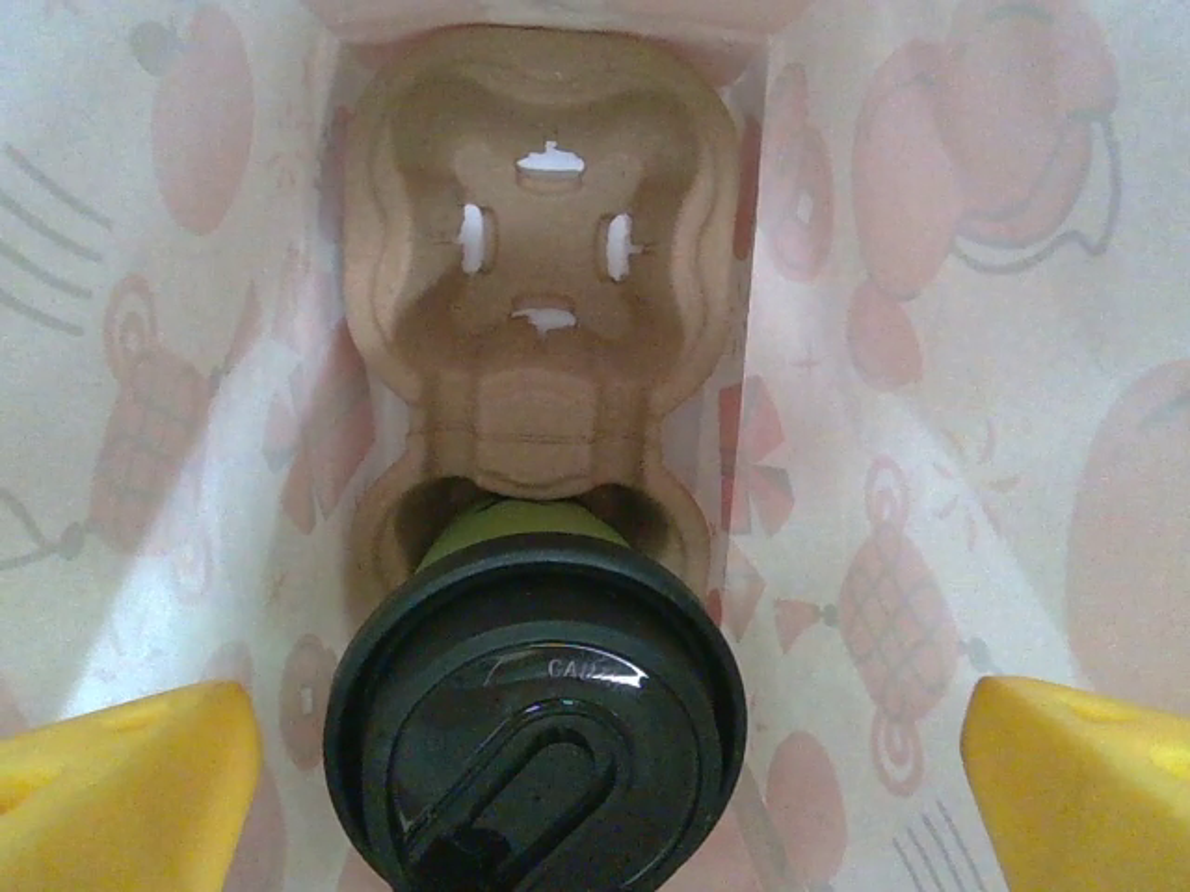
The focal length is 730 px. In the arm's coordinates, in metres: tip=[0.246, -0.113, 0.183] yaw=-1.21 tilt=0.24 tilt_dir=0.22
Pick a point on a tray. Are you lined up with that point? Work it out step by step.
Tray: pixel (542, 372)
Where the gripper would land: (598, 564)
Error right in the picture: about -0.014 m
Error up in the picture: about 0.031 m
Picture right, in the arm's axes = (cos(yaw), sin(yaw)) = (cos(-1.21), sin(-1.21)) = (0.353, -0.936)
Picture up, in the arm's axes = (-sin(yaw), cos(yaw)) = (0.936, 0.353)
Move = error right * picture right + error up * picture up = -0.014 * (0.353, -0.936) + 0.031 * (0.936, 0.353) = (0.024, 0.024) m
Target = tip + move = (0.246, -0.113) + (0.024, 0.024) = (0.270, -0.089) m
Length of the move = sqrt(0.024^2 + 0.024^2) = 0.034 m
Lined up (within 0.02 m)? 0.034 >= 0.02, so no
